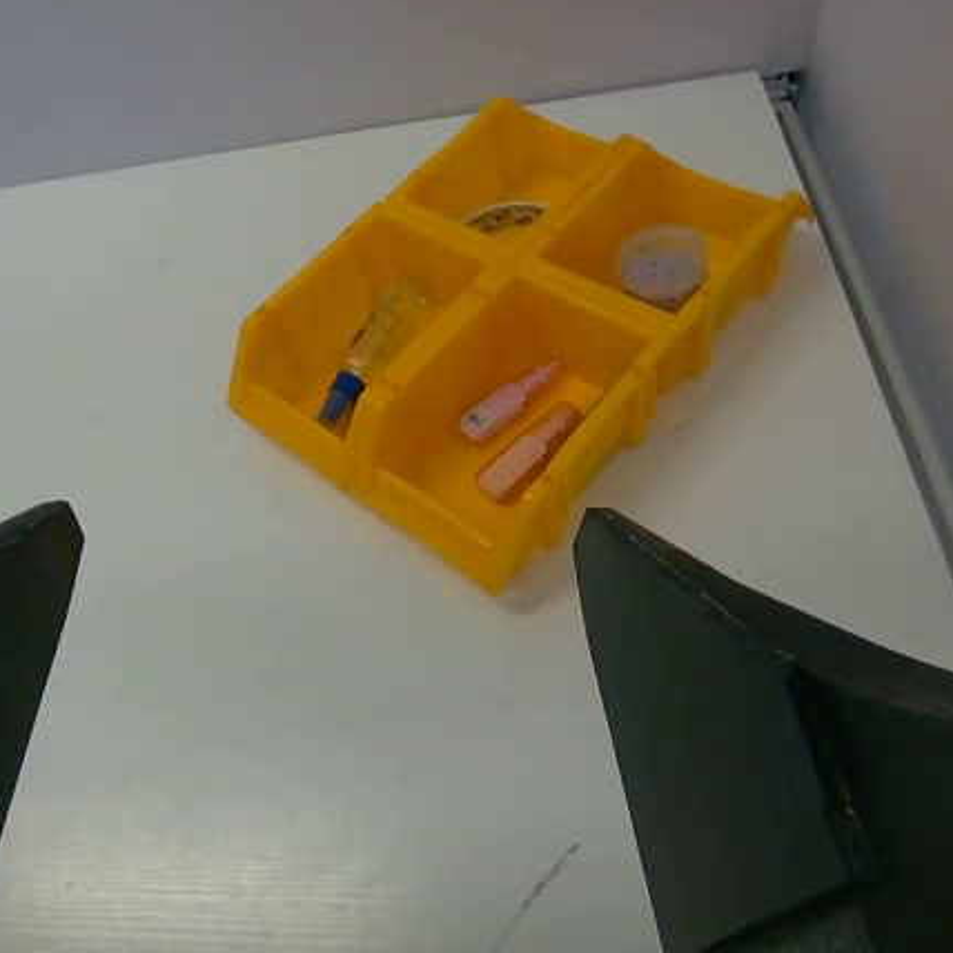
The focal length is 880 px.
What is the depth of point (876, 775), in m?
0.063
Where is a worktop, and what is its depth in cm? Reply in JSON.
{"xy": [25, 466], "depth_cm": 66.0}
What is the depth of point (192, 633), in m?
0.550
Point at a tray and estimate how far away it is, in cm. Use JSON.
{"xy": [292, 419], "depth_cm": 57.7}
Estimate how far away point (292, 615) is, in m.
0.542
